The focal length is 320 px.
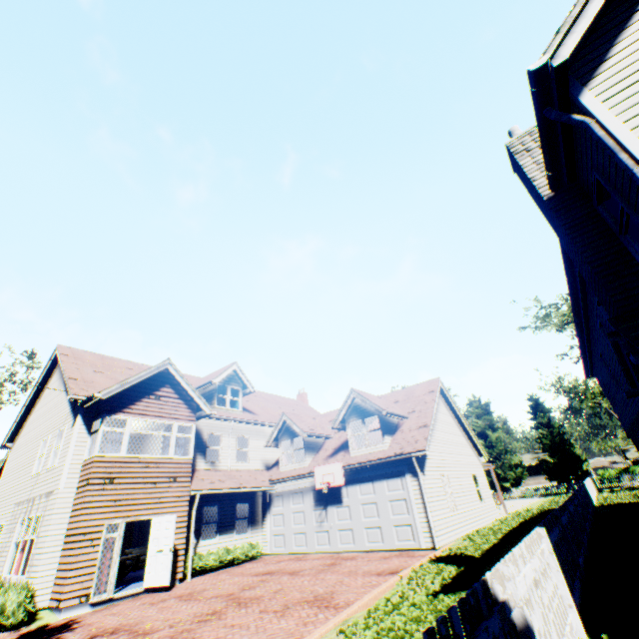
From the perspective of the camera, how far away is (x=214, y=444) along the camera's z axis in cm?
2038

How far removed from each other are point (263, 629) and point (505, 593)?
6454 mm

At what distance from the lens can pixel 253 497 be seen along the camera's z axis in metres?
18.2

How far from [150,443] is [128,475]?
6426 mm

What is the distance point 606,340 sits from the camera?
10.5 metres

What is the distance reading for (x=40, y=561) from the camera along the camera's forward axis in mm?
10898

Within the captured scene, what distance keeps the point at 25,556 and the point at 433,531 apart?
15.6 metres

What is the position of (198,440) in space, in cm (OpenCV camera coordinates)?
(-645, 645, 1698)

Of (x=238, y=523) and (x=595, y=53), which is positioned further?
(x=238, y=523)

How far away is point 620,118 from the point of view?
4.18m

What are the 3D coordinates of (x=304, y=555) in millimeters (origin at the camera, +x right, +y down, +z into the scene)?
(-744, 11346, 15352)

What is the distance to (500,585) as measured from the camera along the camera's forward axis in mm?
2943

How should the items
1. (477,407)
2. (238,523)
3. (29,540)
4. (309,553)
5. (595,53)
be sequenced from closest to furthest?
1. (595,53)
2. (29,540)
3. (309,553)
4. (238,523)
5. (477,407)

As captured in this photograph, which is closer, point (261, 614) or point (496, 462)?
point (261, 614)

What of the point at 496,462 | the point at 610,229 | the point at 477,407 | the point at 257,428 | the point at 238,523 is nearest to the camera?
the point at 610,229

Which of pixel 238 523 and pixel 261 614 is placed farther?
pixel 238 523

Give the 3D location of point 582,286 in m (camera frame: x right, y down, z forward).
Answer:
(8.03, -1.02, 9.75)

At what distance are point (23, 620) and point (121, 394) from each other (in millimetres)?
7196

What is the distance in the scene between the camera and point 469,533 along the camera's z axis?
14.6 m

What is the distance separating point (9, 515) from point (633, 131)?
24.0 metres

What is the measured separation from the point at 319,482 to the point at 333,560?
3.06 metres

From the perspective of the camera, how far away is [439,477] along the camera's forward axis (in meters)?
14.9

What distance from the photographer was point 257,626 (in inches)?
280
